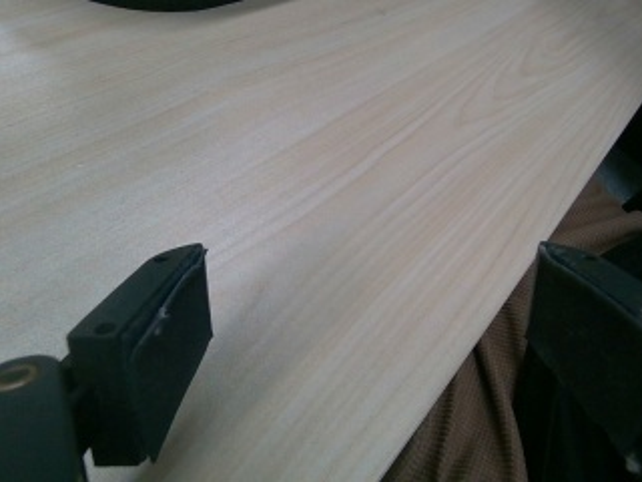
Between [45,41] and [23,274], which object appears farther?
[45,41]

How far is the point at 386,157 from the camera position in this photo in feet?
0.64

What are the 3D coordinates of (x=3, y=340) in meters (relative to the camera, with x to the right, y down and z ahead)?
(-0.086, 0.027, 0.117)

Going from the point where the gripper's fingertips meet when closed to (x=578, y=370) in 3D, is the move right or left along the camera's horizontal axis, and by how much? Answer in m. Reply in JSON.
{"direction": "right", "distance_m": 0.036}

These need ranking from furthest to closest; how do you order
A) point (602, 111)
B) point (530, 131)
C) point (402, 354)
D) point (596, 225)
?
point (596, 225) > point (602, 111) > point (530, 131) > point (402, 354)

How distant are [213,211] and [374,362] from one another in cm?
7.7

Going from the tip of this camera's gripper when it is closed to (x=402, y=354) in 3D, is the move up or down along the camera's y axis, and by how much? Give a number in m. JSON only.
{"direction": "down", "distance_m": 0.033}

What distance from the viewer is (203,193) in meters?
0.16

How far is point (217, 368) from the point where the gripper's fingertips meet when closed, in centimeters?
5.6

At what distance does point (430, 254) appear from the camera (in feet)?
0.59

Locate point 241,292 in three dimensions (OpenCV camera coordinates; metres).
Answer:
(-0.026, 0.017, 0.146)

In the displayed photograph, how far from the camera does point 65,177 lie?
0.14 meters

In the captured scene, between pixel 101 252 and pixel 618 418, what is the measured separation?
13.7 cm

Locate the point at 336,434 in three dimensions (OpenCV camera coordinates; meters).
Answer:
(0.005, 0.061, 0.136)

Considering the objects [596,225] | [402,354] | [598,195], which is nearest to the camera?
[402,354]

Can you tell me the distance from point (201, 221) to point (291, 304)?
0.04m

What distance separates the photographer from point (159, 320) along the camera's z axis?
74 millimetres

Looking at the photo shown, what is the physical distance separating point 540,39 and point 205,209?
275 millimetres

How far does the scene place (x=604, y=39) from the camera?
0.34 meters

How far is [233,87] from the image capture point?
18.4cm

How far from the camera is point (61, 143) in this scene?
147 mm

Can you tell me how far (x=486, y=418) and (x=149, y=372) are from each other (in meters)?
0.21

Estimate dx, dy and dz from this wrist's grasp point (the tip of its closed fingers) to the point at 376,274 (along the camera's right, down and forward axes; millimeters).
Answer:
(10, 5, 54)

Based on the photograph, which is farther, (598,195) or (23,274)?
(598,195)

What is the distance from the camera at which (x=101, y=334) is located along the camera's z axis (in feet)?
0.21

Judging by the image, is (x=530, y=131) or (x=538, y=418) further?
(x=530, y=131)

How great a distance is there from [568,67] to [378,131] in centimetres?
18.5
